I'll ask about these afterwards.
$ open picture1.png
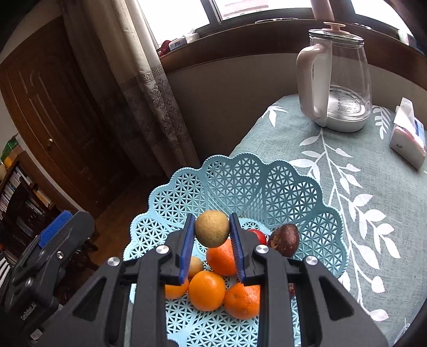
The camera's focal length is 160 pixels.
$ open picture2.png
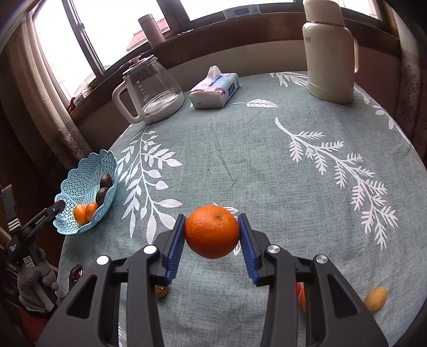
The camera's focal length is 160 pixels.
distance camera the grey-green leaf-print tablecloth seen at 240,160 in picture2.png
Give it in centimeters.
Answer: 24.5
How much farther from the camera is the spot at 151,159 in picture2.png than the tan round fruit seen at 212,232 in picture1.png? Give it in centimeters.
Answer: 22.7
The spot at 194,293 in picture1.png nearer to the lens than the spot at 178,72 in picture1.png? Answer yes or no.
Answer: yes
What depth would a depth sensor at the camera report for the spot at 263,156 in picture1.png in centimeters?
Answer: 24.8
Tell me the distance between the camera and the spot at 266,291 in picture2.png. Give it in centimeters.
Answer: 12.5
